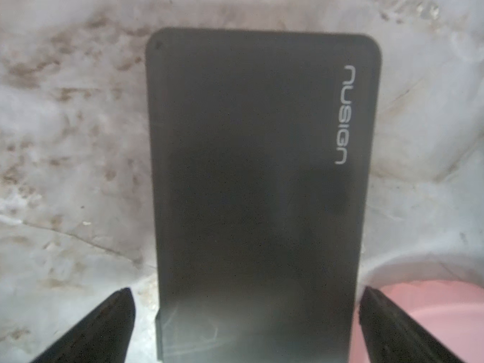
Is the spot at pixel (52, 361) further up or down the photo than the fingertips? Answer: down
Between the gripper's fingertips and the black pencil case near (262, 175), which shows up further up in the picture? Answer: the black pencil case near (262, 175)
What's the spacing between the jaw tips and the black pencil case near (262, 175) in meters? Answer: ~0.052 m
